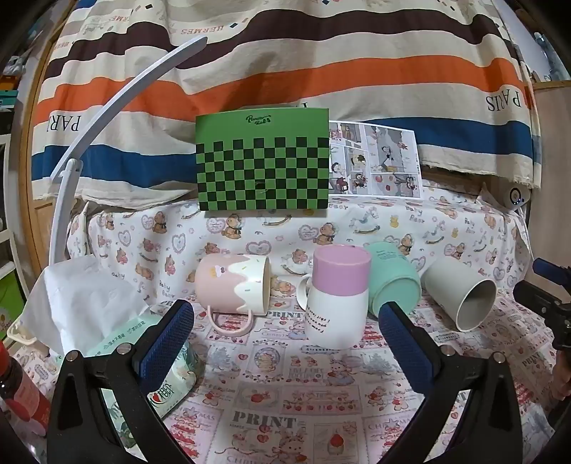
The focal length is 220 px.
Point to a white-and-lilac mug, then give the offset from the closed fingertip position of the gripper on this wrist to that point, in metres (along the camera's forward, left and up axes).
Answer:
(337,298), offset (0.083, -0.055, -0.026)

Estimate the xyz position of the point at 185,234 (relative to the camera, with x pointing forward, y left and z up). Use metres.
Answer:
(0.312, 0.151, 0.006)

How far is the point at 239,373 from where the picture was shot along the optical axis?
19.2cm

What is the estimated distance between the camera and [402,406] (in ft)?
0.445

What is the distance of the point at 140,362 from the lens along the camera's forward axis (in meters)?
0.059

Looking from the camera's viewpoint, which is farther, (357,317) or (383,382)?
(357,317)

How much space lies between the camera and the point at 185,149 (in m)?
0.324

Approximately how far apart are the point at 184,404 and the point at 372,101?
1.837ft

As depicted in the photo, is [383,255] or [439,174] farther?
[439,174]

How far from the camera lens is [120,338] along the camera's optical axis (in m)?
0.137

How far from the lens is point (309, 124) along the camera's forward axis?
0.243 m

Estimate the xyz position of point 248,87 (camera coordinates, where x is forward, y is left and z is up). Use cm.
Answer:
(30.2, 6.0, 25.3)

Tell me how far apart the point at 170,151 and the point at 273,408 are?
383 mm

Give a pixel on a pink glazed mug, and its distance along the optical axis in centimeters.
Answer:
(232, 287), 25.6 centimeters

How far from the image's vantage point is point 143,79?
0.469 ft

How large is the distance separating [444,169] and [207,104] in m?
0.515

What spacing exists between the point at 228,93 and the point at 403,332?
378mm

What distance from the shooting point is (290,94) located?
1.124ft

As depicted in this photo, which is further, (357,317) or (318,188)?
(318,188)
